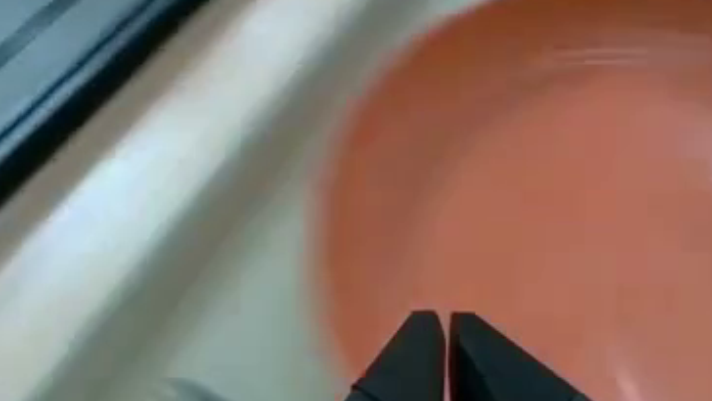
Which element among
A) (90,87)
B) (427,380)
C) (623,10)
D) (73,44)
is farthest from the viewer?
(73,44)

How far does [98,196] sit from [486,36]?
0.589 ft

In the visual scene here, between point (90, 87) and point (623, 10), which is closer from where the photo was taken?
point (623, 10)

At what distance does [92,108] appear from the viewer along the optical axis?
307 millimetres

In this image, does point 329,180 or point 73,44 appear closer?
point 329,180

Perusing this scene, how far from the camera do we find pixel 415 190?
0.246 meters

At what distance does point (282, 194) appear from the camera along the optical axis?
10.52 inches

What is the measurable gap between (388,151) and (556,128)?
0.071m

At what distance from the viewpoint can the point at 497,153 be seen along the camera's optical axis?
0.837ft

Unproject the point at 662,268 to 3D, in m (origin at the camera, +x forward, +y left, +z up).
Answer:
(0.221, -0.111, -0.025)

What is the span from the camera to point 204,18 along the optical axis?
0.336m

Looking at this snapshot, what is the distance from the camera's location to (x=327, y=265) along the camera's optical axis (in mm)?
222

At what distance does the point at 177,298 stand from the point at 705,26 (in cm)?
23.5

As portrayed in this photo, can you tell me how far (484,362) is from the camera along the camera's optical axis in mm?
81

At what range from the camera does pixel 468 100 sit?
0.860 ft

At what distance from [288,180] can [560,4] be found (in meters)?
0.137

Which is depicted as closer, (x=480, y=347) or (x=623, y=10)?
(x=480, y=347)

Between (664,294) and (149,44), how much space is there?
0.261 m

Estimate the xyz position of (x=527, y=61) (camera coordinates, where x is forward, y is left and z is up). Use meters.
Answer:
(0.268, -0.073, 0.059)

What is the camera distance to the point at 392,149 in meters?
0.251

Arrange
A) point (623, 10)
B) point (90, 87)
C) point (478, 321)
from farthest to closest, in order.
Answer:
1. point (90, 87)
2. point (623, 10)
3. point (478, 321)

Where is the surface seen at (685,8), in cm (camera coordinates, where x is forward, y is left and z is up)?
(25.5, -13.6, 7.9)
